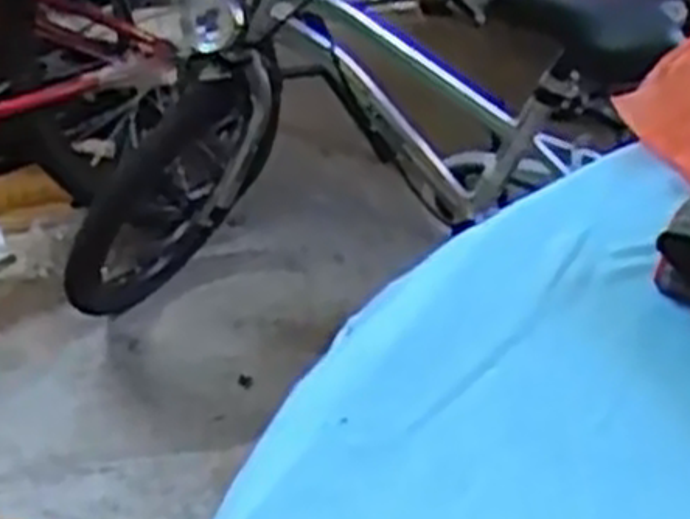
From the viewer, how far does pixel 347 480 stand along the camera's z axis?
0.415m

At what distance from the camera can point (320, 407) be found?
0.446m

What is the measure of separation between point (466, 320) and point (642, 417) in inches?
3.10

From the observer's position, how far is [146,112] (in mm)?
1997

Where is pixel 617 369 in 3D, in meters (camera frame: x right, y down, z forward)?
(0.107, 0.043, 0.474)

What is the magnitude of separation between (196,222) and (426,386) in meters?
1.381

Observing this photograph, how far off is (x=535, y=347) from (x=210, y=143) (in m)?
1.234

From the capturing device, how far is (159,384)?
5.621ft

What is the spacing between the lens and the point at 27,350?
1.768 meters

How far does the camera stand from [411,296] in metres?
0.509

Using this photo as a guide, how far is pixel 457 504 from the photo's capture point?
40.7cm

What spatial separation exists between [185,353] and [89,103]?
43.8 cm

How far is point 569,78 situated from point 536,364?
107.3 cm

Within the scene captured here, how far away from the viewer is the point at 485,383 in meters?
0.461

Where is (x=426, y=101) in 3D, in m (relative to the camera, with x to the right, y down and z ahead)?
(0.108, -0.208, 1.609)

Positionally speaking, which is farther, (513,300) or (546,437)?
(513,300)

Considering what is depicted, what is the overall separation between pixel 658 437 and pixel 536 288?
89 millimetres

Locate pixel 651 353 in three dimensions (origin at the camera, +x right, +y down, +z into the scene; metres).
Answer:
(0.123, 0.038, 0.486)

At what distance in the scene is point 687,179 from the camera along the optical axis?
1.936 feet
